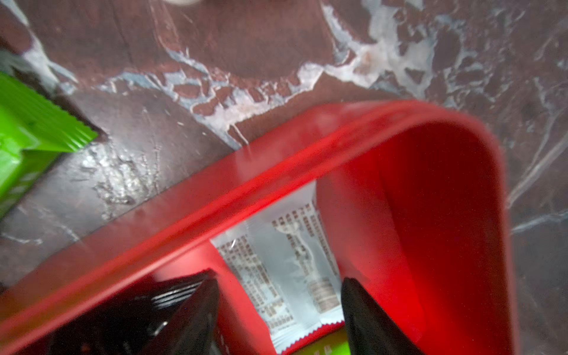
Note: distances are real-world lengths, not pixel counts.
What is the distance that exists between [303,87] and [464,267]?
3.46 inches

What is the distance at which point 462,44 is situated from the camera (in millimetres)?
94

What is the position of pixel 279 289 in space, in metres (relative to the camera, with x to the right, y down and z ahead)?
(0.000, 0.052, 0.096)

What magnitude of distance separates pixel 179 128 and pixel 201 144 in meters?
0.011

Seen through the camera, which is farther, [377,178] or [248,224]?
[377,178]

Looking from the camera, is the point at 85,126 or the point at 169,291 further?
the point at 169,291

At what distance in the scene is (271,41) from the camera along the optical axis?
0.274 feet

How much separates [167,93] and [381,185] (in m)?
0.111

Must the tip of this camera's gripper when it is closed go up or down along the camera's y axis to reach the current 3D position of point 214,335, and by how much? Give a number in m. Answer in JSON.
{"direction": "down", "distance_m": 0.032}

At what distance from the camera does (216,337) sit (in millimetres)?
111

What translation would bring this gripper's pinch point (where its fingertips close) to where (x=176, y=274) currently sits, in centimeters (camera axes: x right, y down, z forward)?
(-5.5, -0.2, 1.0)

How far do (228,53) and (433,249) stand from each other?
4.52 inches

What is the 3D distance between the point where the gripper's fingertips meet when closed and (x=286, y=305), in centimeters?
1.1

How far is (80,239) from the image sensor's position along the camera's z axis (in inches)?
3.80

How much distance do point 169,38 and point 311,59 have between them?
58 mm

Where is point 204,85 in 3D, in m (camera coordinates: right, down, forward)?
(-0.032, -0.035, 0.085)

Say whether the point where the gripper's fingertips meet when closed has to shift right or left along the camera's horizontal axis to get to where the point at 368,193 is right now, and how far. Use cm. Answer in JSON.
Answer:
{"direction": "right", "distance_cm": 4.8}

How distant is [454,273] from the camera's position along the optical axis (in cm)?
7.6

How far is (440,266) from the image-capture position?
0.085m

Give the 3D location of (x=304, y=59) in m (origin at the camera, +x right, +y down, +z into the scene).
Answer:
(0.011, -0.047, 0.087)

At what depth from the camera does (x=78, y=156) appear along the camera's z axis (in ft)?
0.283

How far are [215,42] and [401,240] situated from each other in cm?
13.4

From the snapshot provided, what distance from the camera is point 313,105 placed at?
0.093 m

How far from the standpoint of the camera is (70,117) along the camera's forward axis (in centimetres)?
8.0

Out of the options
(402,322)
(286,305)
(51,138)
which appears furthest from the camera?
(402,322)

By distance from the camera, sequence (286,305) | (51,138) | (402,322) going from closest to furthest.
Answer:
1. (51,138)
2. (286,305)
3. (402,322)

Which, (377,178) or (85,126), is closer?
(85,126)
